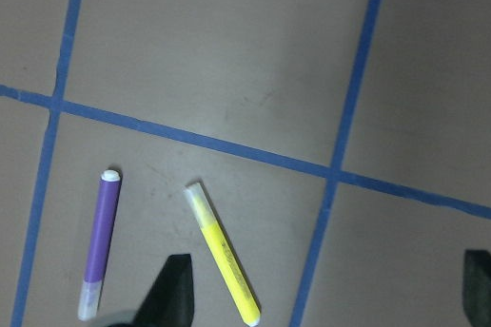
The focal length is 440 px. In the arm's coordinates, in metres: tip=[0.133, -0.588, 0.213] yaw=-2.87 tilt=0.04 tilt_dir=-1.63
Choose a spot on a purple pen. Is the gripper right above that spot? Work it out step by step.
Purple pen: pixel (109, 180)
Going straight down, the gripper lands at: (304, 150)
Gap right in the picture ~ -0.166 m
Gap up in the picture ~ -0.021 m
Picture right, in the arm's axes = (cos(yaw), sin(yaw)) = (cos(-2.87), sin(-2.87)) = (-0.963, -0.268)
Picture up, in the arm's axes = (-sin(yaw), cos(yaw)) = (0.268, -0.963)
Move = gap right * picture right + gap up * picture up = -0.166 * (-0.963, -0.268) + (-0.021) * (0.268, -0.963) = (0.154, 0.065) m
Goal = tip + move = (0.133, -0.588) + (0.154, 0.065) = (0.287, -0.523) m
Distance to move = sqrt(0.154**2 + 0.065**2) = 0.167 m
Lined up (within 0.02 m)? 0.167 >= 0.02, so no
